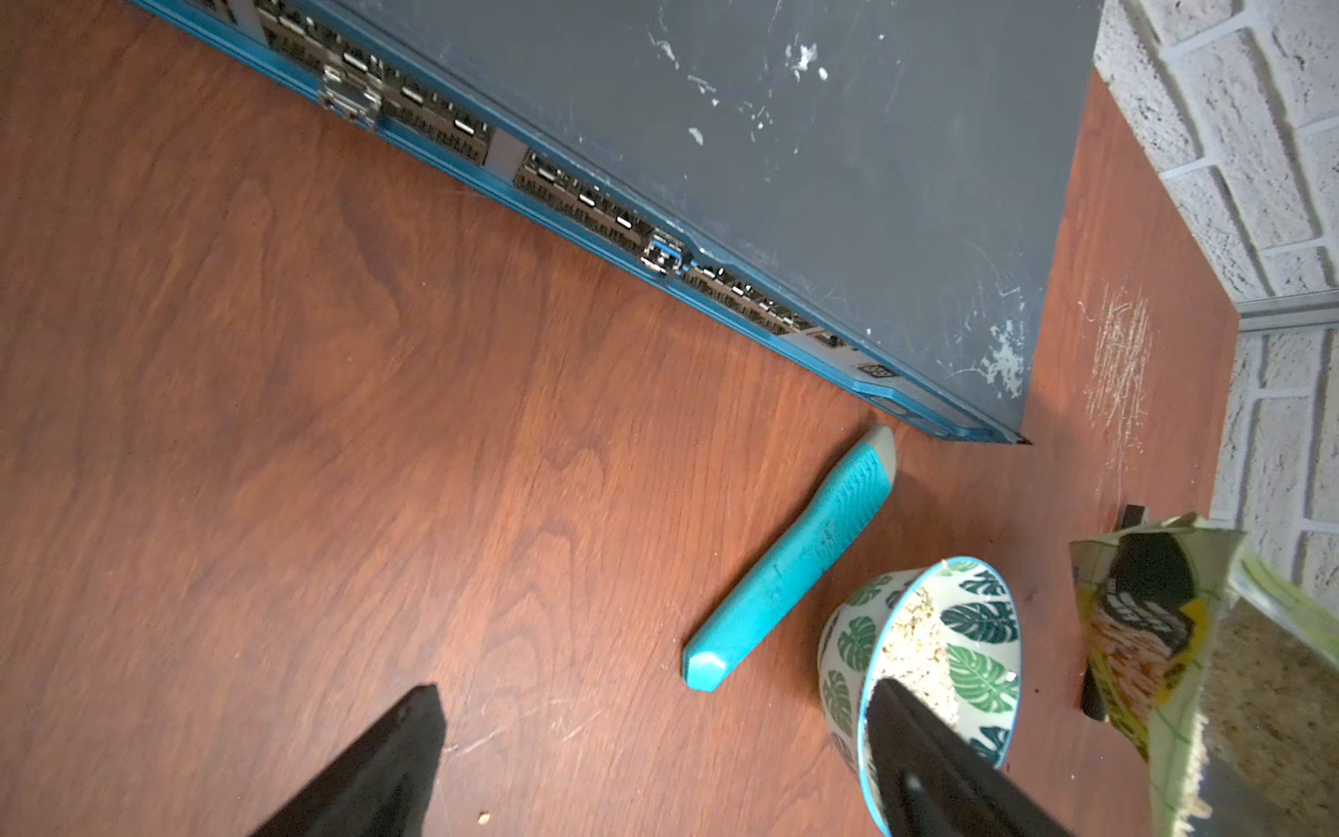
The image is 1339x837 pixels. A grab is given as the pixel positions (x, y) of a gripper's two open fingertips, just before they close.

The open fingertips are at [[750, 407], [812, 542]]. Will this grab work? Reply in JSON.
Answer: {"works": false, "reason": "finger_hits_object"}

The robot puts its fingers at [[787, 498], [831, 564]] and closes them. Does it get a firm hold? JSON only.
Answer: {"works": true}

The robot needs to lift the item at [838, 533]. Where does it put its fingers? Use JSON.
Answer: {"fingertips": [[757, 492], [828, 602]]}

